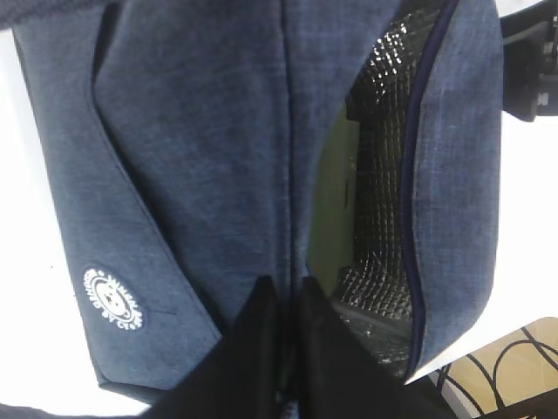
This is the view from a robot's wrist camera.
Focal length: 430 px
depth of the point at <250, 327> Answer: 8.9 centimeters
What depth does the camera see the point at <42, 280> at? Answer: 29.7 centimeters
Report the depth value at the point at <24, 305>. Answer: 29.5 centimeters
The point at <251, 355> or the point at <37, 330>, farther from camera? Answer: the point at <37, 330>
